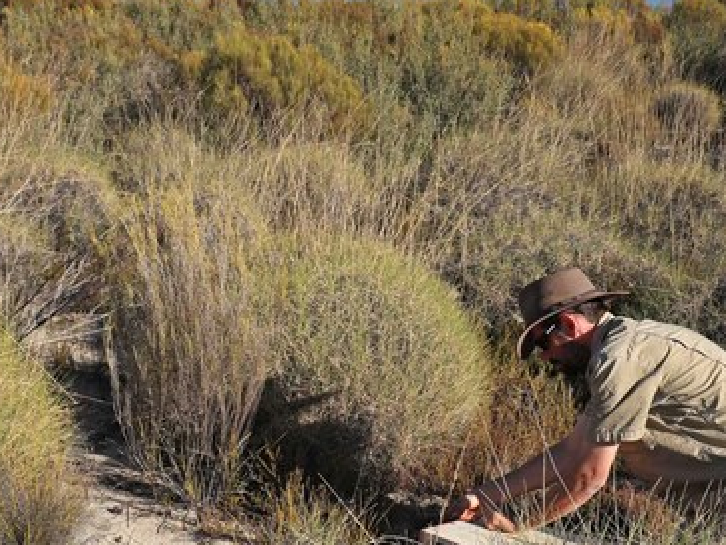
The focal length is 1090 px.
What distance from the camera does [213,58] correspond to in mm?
10379

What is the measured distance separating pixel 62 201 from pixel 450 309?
9.61 ft

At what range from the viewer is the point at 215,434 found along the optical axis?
16.2 ft

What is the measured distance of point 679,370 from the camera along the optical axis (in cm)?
400

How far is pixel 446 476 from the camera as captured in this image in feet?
16.2

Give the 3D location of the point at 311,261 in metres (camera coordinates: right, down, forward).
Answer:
(-0.25, -0.06, 5.33)

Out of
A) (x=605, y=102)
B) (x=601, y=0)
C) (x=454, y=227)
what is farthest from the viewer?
(x=601, y=0)

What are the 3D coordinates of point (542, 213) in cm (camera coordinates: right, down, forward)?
(122, -40, 744)

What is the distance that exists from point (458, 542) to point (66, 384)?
2650 mm

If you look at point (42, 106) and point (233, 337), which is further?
point (42, 106)

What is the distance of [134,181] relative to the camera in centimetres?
781

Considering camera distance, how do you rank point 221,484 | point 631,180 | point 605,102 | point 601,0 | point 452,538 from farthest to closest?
point 601,0, point 605,102, point 631,180, point 221,484, point 452,538

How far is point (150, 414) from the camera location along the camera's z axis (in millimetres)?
4964

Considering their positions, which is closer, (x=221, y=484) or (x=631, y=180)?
(x=221, y=484)

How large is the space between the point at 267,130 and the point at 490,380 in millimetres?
3928

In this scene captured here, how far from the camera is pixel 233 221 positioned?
581cm

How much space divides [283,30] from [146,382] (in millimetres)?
9584

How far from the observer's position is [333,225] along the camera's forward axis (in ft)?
19.3

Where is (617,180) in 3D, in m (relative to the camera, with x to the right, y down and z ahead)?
(1.93, -0.71, 8.27)

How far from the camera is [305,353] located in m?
4.99

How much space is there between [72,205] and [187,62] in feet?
12.8

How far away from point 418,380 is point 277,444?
70 centimetres

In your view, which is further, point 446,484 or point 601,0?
point 601,0
